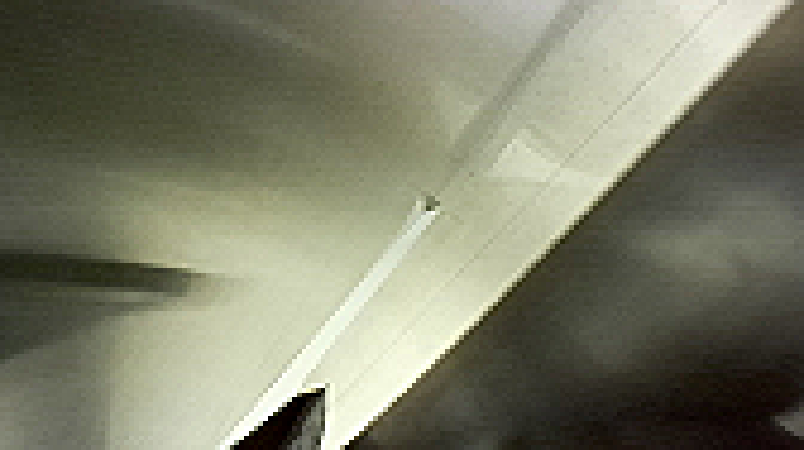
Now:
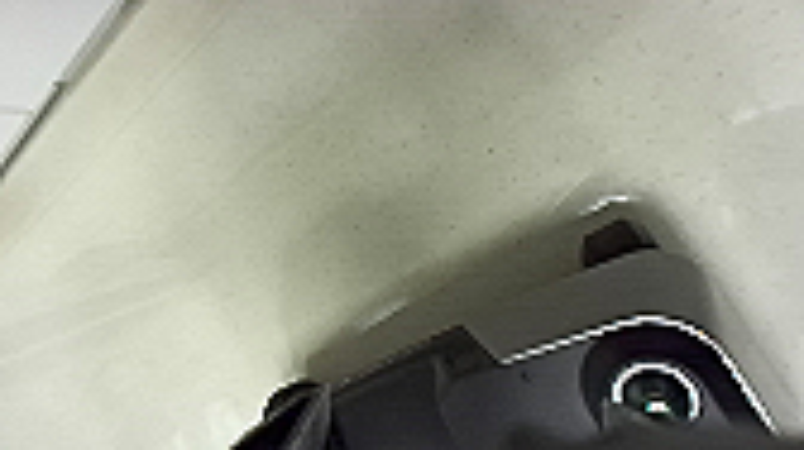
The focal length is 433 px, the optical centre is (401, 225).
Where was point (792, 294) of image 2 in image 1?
out of view
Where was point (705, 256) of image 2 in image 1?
out of view
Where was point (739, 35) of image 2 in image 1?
out of view
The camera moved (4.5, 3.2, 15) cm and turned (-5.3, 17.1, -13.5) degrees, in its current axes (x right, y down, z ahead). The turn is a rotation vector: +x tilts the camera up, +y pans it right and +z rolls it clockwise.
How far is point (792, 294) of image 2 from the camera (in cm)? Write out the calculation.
In image 1: out of view, so can't triangulate
Depth ≈ 50.5 cm
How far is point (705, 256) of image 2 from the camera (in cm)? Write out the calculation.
In image 1: out of view, so can't triangulate
Depth ≈ 53.1 cm
